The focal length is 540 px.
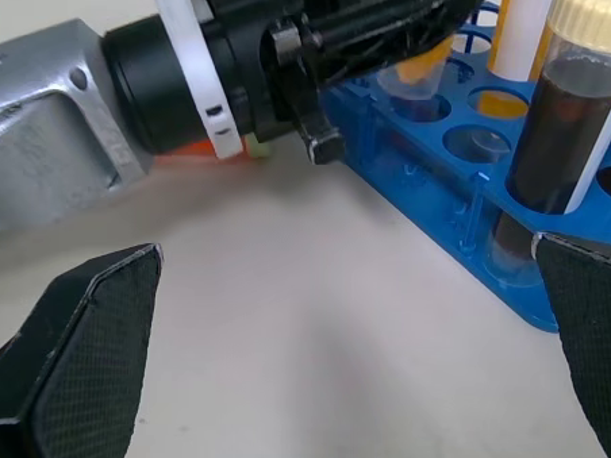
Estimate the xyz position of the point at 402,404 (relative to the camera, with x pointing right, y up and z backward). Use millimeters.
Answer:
(33, -61, -185)

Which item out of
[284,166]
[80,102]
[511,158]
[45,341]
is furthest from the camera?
[284,166]

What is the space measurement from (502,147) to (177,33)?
0.475 feet

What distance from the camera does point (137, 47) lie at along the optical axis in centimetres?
18.0

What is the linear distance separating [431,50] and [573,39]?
61 mm

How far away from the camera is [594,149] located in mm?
180

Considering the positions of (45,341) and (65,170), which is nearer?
(45,341)

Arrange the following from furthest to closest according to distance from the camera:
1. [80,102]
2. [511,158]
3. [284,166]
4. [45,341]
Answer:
[284,166] > [511,158] > [80,102] > [45,341]

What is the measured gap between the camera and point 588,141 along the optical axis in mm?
177

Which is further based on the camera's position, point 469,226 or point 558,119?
point 469,226

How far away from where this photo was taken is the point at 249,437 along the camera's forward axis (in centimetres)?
17.6

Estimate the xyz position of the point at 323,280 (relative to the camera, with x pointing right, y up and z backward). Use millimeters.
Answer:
(8, -22, -227)

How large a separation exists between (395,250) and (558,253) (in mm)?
149

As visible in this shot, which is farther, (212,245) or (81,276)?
(212,245)

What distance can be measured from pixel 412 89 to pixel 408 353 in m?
0.114

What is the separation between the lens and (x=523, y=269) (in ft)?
0.716

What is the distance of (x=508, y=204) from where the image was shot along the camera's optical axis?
203 millimetres

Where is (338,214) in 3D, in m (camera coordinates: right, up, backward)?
(0.016, 0.007, -0.259)

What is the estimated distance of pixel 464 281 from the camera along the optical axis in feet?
0.749

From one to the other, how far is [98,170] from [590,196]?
182 millimetres

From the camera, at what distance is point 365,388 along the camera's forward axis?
190 millimetres

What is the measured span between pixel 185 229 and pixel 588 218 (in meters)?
0.168

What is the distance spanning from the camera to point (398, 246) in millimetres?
243
